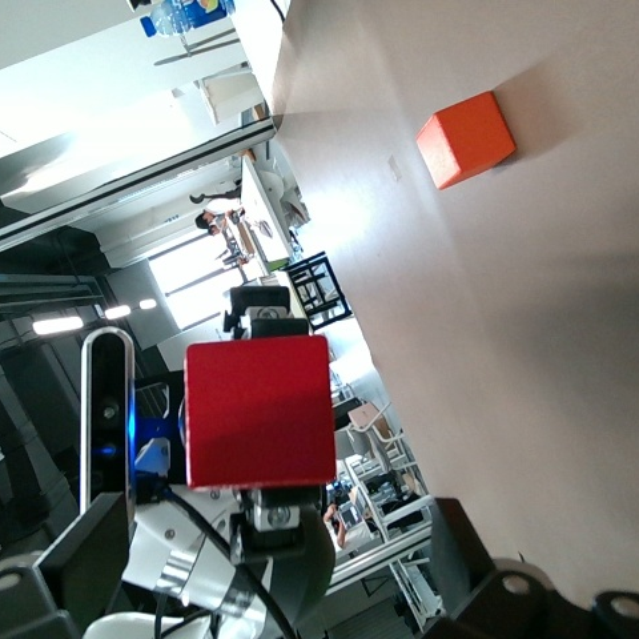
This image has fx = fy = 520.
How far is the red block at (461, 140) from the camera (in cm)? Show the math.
Physical size ≈ 6.4 cm
Edges: (424, 157), (505, 122)
Size in the image = sqrt((505 - 424)^2 + (157 - 122)^2) = 88 px
Distance from the camera = focal length * physical size / size in the image = 520 * 6.4 / 88 = 37.8 cm
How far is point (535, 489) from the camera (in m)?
0.640
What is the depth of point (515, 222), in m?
0.427
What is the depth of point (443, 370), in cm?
80.2
